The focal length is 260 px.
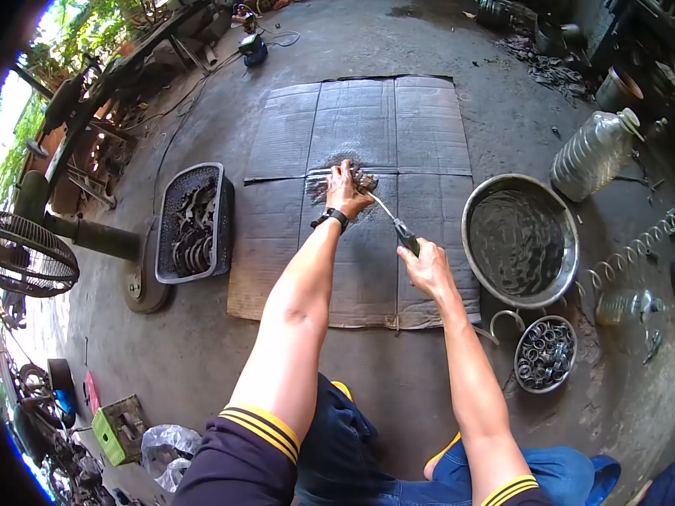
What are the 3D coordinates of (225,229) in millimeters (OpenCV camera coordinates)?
(-309, -62, 662)

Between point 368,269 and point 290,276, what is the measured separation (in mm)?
319

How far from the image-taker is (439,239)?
1.908ft

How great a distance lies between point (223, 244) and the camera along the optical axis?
25.75 inches

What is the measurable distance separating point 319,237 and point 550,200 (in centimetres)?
57.5

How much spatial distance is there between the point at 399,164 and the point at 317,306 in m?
0.491

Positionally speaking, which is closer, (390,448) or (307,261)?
(307,261)

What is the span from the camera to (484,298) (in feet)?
1.729

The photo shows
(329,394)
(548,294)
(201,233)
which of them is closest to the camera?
(329,394)

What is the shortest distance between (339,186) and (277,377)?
371 mm

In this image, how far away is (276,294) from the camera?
11.50 inches

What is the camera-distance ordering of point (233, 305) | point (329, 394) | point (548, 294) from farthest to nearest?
point (233, 305), point (548, 294), point (329, 394)

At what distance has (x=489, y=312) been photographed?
51.9cm

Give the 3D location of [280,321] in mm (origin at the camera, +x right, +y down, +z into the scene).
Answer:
(-61, 71, 262)

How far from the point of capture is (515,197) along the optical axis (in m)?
0.510

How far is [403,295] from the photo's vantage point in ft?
1.902

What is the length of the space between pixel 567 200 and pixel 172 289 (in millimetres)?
1227

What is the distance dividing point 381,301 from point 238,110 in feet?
2.782

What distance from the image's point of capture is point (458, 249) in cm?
56.9

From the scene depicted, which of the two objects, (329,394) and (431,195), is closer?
(329,394)

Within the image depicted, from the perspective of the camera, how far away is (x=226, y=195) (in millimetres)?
676

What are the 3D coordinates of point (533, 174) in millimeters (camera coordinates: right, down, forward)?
(549, -228, 557)

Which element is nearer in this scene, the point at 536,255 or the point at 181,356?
the point at 536,255
